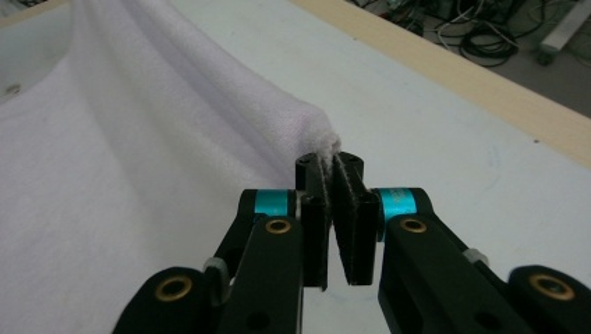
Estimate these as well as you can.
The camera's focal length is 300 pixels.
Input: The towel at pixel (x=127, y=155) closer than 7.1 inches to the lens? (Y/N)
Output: N
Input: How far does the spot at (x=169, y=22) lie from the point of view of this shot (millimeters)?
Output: 232 millimeters
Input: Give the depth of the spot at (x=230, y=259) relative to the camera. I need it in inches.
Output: 2.8 inches
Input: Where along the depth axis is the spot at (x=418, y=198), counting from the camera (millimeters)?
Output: 83 millimeters
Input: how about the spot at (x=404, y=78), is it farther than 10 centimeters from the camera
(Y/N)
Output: Y
